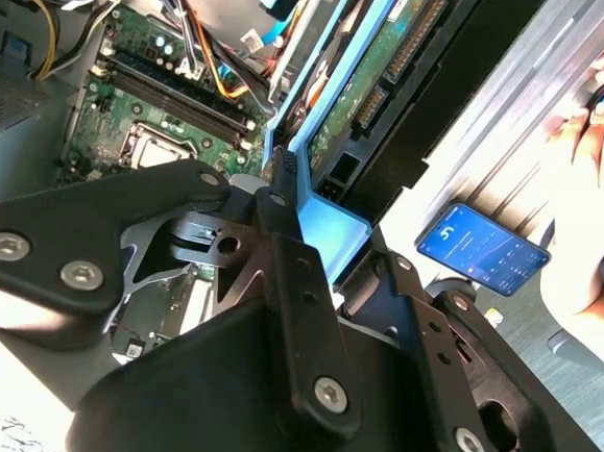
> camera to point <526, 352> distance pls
183.2 cm.
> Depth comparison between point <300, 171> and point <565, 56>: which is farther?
Point <565, 56>.
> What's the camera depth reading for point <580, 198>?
43.8 cm.
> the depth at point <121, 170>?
43.1 cm.
